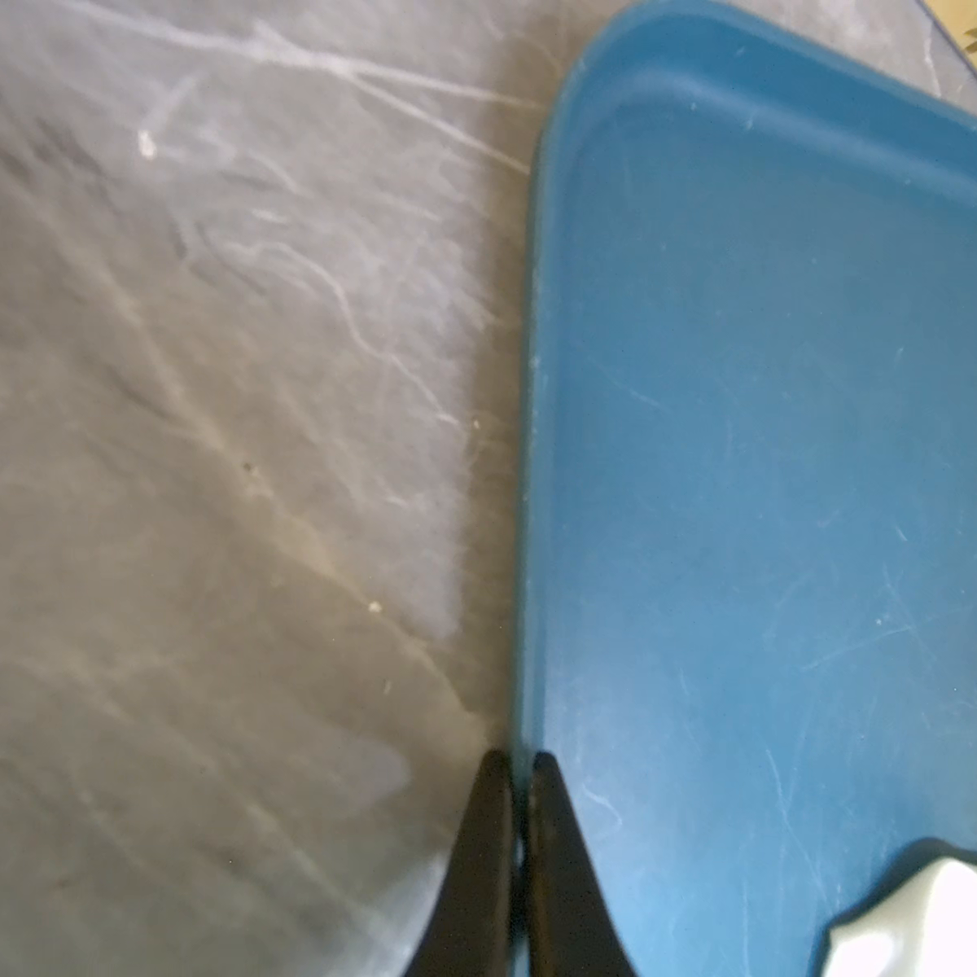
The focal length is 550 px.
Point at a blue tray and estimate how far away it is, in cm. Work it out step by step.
Position in the image: (871, 510)
Opposite edges: (855, 902), (889, 80)
Apparent span = sqrt((889 - 855)**2 + (902 - 80)**2) = 823 px
Actual span ~ 17.9 cm
Depth = focal length * actual span / apparent span = 550 * 17.9 / 823 = 12.0 cm
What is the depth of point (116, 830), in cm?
7.5
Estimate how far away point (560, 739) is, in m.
0.100
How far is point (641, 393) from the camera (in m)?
0.107
